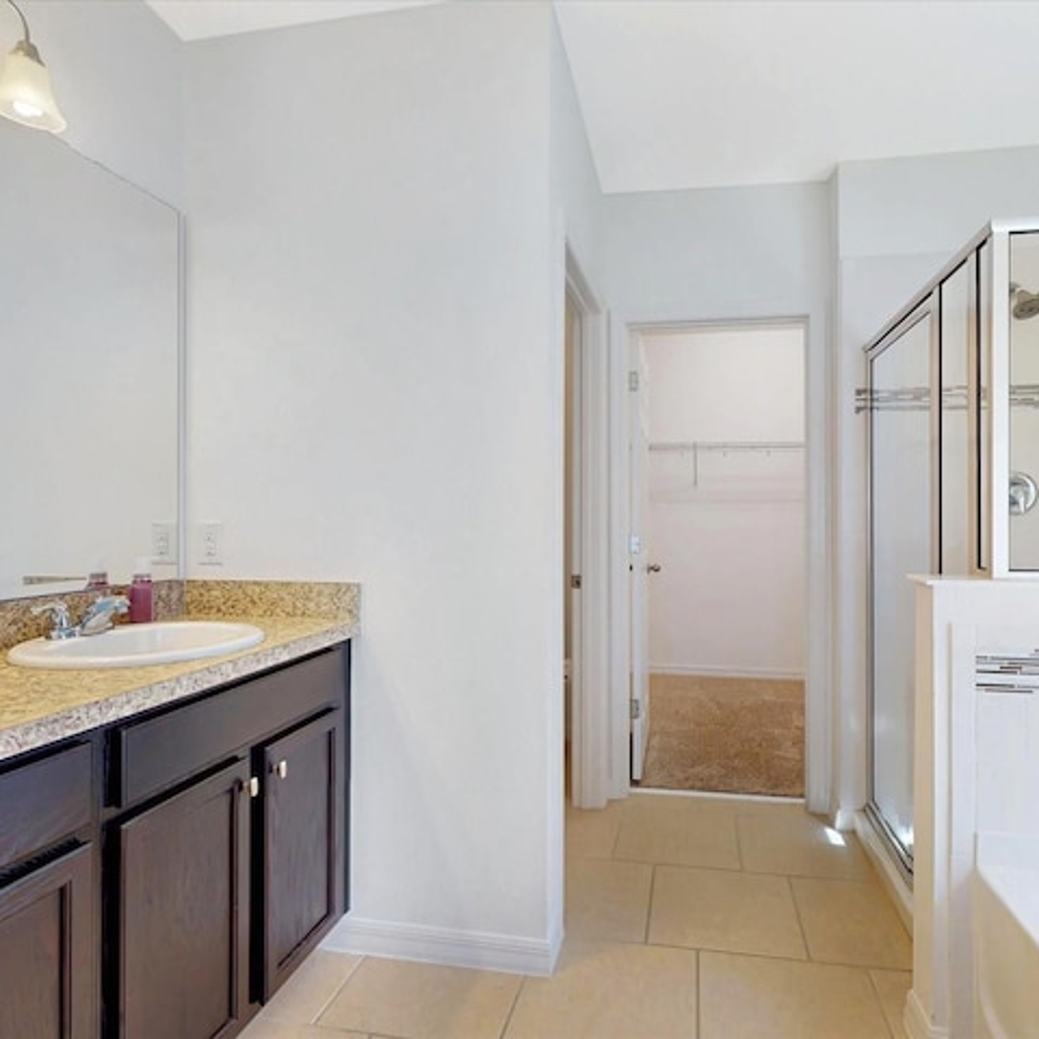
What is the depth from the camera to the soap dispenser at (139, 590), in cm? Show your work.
Opposite edges: (141, 557), (140, 623)
Actual size across the view: about 17.4 cm
Size in pixels = sqrt((141 - 140)^2 + (623 - 557)^2) = 66 px
Focal length: about 620 px
Depth = focal length * actual size / size in pixels = 620 * 17.4 / 66 = 163.5 cm
